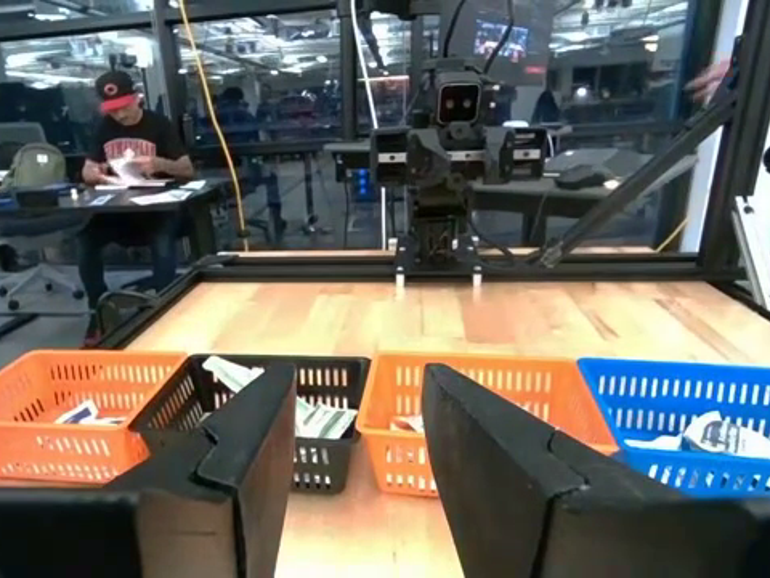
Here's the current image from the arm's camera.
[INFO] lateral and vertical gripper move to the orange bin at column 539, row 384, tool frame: right by 15.7 centimeters; down by 13.9 centimeters
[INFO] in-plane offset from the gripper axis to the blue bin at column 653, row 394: right by 23.2 centimeters; down by 13.7 centimeters
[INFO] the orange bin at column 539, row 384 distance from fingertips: 32.2 centimeters
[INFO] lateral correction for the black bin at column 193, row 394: left
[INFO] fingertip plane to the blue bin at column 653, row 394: 22.7 centimeters
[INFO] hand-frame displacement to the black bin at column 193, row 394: left by 10.9 centimeters; down by 16.3 centimeters; forward by 27.0 centimeters
